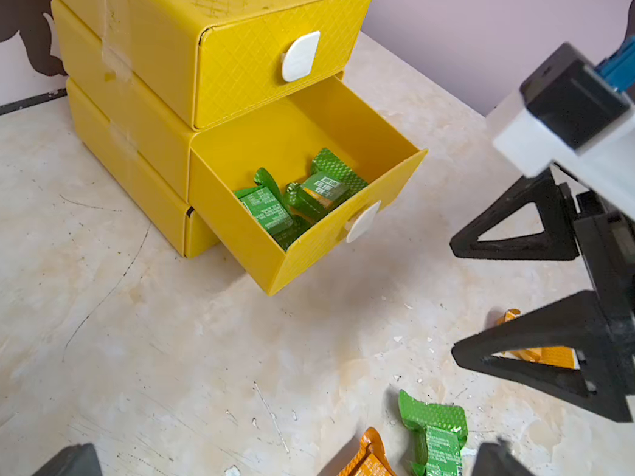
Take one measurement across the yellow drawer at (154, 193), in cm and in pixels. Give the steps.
Actual span ≈ 20.6 cm
Endpoints: (67, 95), (204, 250)
Span in the image = √((204 - 67)² + (250 - 95)²) = 207 px
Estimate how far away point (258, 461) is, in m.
0.316
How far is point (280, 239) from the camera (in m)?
0.326
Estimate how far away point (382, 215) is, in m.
0.506
